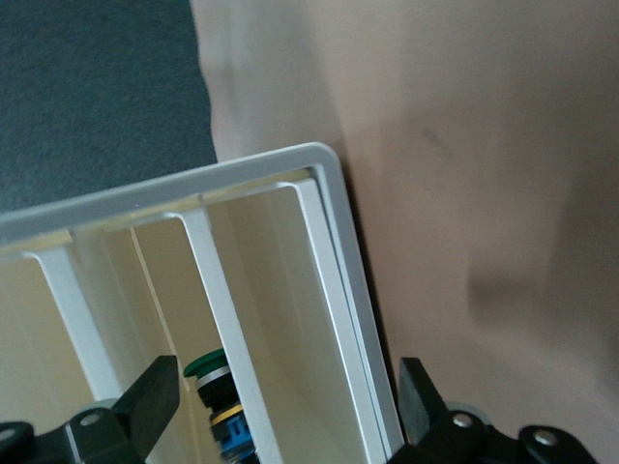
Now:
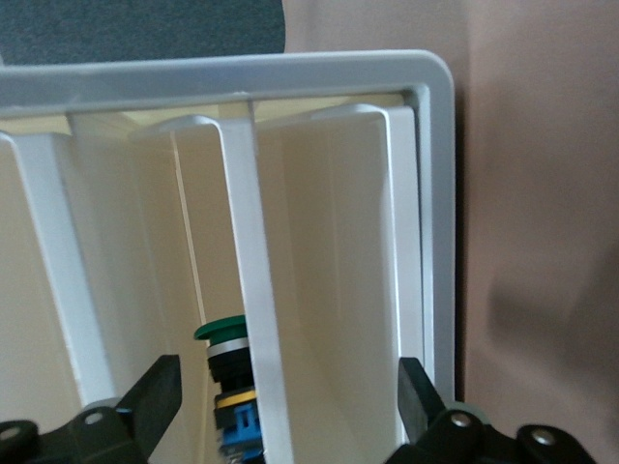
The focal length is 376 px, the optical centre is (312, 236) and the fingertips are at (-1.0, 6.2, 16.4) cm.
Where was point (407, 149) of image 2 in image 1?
[316, 207]
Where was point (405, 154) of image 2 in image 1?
[316, 211]
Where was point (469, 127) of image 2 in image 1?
[355, 185]
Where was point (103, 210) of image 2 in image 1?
[98, 290]
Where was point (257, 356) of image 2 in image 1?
[237, 376]
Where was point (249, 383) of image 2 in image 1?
[234, 400]
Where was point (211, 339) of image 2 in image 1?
[197, 374]
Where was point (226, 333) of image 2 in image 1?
[209, 365]
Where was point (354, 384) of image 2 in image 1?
[323, 391]
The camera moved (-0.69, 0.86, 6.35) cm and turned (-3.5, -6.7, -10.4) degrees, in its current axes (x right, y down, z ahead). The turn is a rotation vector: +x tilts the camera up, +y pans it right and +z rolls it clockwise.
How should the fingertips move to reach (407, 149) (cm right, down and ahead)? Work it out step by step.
In image 1: (316, 207)
Lens distortion: small
With the camera's turn undone = (316, 207) rotated by (3.5, 6.7, 10.4) degrees = (368, 189)
Parallax in y = 189 - 149 = 40 px
Pixels from centre = 189 - 236 = -47 px
Depth = (focal length * move down - pixels from centre * move ahead) / parallax = (376 * 0.86 - (-47) * 6.35) / 40 = (323.36 - (-298.45)) / 40 = 621.81 / 40 = 15.5 cm
Right of the camera = (x - centre x) * depth / focal length = (407 - 312) * 15.5 / 376 = 3.9 cm
Down from the camera = (y - centre y) * depth / focal length = (149 - 236) * 15.5 / 376 = -3.6 cm
From the fingertips = (right, down, depth) - fingertips = (3.9, -3.6, 15.5) - (-1.0, 6.2, 16.4) = (4.9, -9.8, -0.9) cm
Between the fingers? no
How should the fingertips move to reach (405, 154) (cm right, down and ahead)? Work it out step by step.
In image 1: (316, 211)
Lens distortion: small
With the camera's turn undone = (316, 211) rotated by (3.5, 6.7, 10.4) degrees = (367, 193)
Parallax in y = 193 - 154 = 39 px
Pixels from centre = 193 - 236 = -43 px
Depth = (focal length * move down - pixels from centre * move ahead) / parallax = (376 * 0.86 - (-43) * 6.35) / 39 = (323.36 - (-273.05)) / 39 = 596.41 / 39 = 15.3 cm
Right of the camera = (x - centre x) * depth / focal length = (405 - 312) * 15.3 / 376 = 3.8 cm
Down from the camera = (y - centre y) * depth / focal length = (154 - 236) * 15.3 / 376 = -3.3 cm
From the fingertips = (right, down, depth) - fingertips = (3.8, -3.3, 15.3) - (-1.0, 6.2, 16.4) = (4.8, -9.5, -1.1) cm
Between the fingers? no
